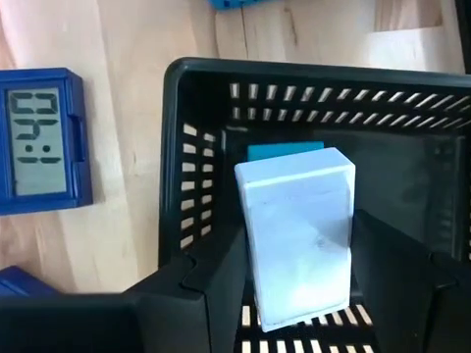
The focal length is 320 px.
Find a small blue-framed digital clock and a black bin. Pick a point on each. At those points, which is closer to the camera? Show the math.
Small blue-framed digital clock: pixel (35, 99), depth ≈ 13.9 cm
Black bin: pixel (465, 145), depth ≈ 16.6 cm
Comparison: 13.9 < 16.6
Closer to the camera: small blue-framed digital clock
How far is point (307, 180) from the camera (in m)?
0.095
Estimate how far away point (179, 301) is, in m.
0.052
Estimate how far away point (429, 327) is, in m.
0.061
